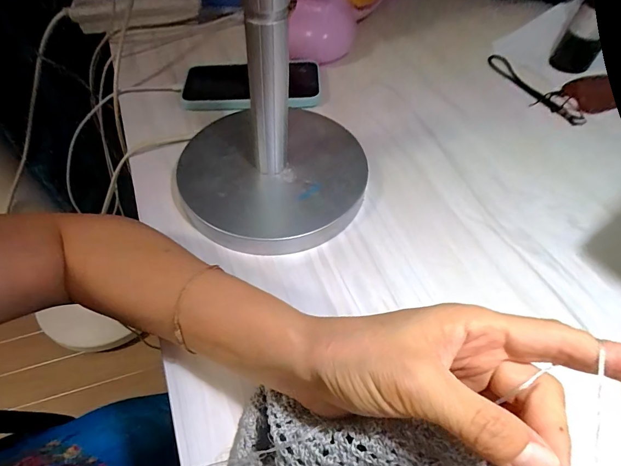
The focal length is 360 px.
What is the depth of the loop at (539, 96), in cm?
41.9
